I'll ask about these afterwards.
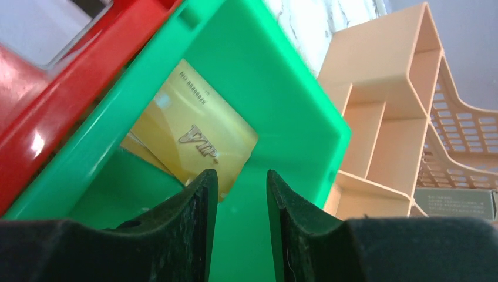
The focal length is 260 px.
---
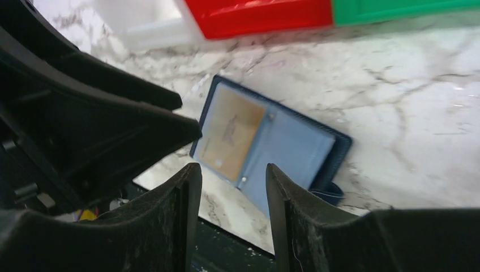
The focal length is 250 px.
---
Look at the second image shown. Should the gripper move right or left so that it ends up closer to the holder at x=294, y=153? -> Right
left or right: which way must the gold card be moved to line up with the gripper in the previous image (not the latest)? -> Right
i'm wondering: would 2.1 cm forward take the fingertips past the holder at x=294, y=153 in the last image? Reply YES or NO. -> NO
